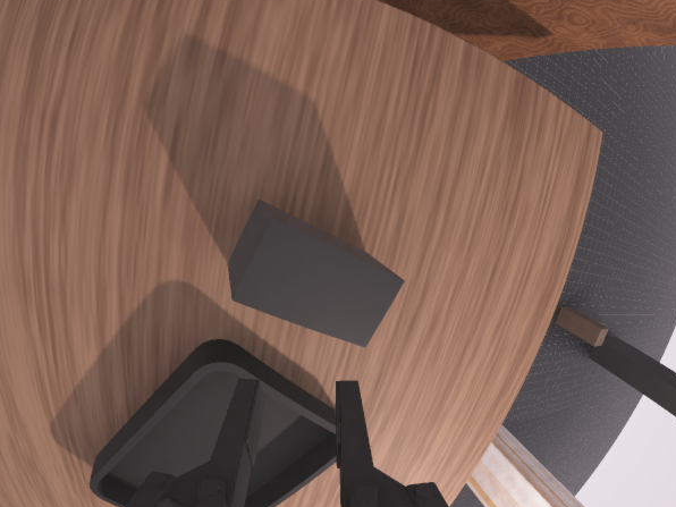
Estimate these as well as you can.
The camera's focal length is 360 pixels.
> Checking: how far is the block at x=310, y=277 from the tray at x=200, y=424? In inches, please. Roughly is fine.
7 inches
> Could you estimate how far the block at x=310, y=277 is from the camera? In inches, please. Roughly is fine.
7 inches
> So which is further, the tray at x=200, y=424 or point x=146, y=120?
the tray at x=200, y=424
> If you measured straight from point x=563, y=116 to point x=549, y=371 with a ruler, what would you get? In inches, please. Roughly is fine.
73 inches
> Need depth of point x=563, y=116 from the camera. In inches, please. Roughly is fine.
12 inches
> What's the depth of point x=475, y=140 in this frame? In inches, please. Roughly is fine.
11 inches
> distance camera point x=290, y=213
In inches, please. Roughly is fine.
9 inches
